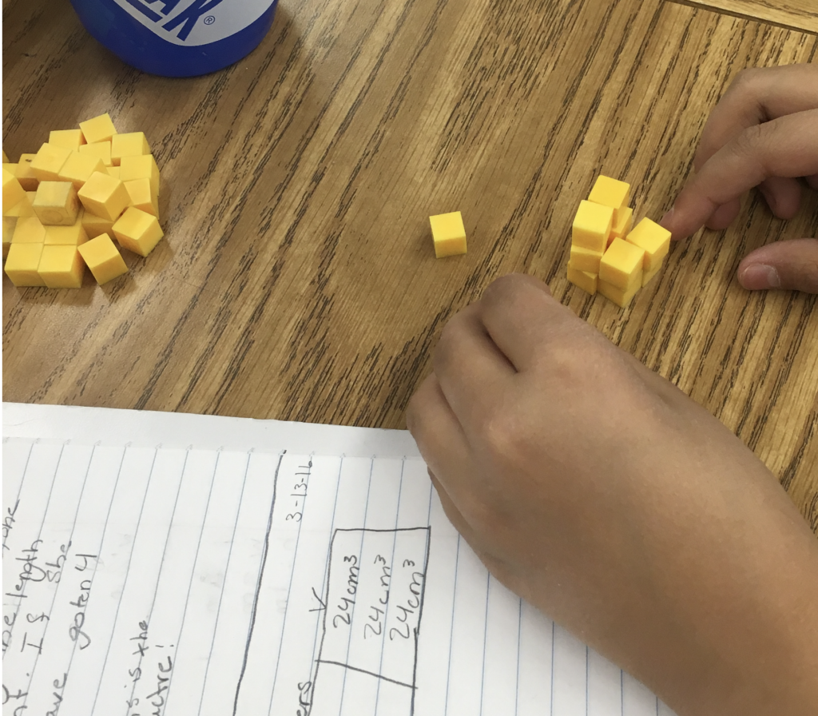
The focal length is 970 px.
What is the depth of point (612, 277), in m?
0.282
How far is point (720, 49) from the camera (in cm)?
32.3
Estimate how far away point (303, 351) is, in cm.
29.0
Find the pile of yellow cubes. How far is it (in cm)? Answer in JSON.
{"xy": [613, 244], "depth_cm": 28.2}
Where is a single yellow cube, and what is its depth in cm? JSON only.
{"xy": [650, 242], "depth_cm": 28.3}
